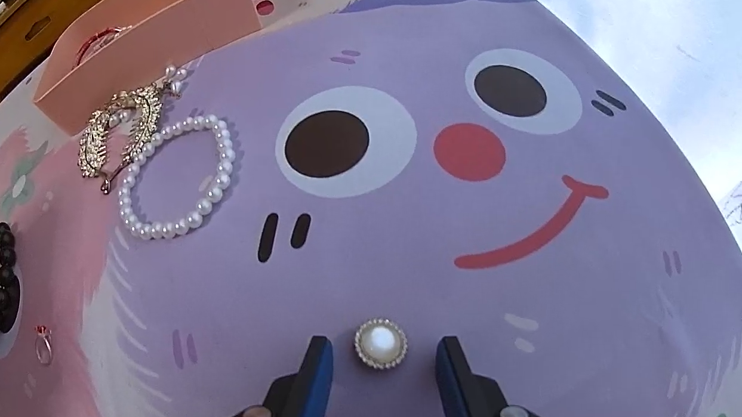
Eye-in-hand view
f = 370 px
**Question:** For a two-finger grasp, how wide is the round pearl brooch (inches)?
**Answer:** 0.8 inches

**Question:** How far away does the round pearl brooch sit from the point where this was shot?
A: 9.0 inches
B: 5.0 inches
**Answer:** B: 5.0 inches

